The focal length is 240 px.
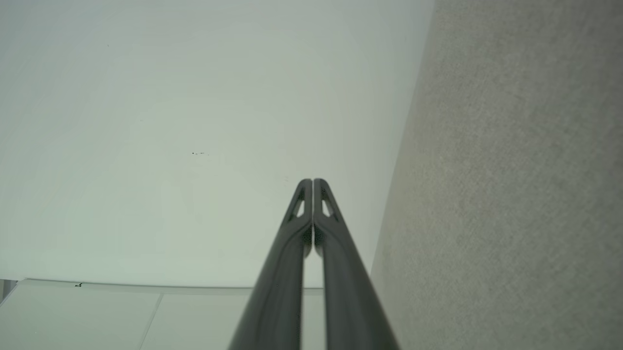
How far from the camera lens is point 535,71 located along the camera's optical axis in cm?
14.3

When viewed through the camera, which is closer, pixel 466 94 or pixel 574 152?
pixel 574 152

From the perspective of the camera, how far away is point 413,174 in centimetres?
33.3

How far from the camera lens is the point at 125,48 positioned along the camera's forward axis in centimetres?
49.9

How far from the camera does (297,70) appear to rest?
1.758ft

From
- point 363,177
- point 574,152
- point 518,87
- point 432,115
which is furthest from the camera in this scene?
point 363,177

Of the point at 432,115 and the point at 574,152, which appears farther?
the point at 432,115

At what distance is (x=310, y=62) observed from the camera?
52.7cm

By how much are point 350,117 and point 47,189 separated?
92.7 centimetres

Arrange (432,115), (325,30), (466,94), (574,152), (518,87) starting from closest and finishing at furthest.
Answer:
(574,152)
(518,87)
(466,94)
(432,115)
(325,30)

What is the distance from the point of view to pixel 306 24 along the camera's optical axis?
486mm

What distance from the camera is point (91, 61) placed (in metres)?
0.51

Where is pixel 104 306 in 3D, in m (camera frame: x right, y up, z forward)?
(-0.712, -0.467, 0.783)

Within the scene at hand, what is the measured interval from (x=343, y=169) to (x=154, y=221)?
617mm

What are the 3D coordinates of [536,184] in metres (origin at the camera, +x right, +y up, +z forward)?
(0.143, -0.008, 0.144)

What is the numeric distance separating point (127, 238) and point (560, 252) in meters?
1.02

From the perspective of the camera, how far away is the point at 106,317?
75.7 centimetres

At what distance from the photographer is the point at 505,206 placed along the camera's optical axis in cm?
16.7

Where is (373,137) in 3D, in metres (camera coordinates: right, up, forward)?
(0.166, 0.091, 0.621)

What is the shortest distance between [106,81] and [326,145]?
545 millimetres

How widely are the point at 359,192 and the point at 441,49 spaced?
0.50m

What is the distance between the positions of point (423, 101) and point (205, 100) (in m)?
0.49

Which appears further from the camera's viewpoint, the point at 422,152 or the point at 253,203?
the point at 253,203
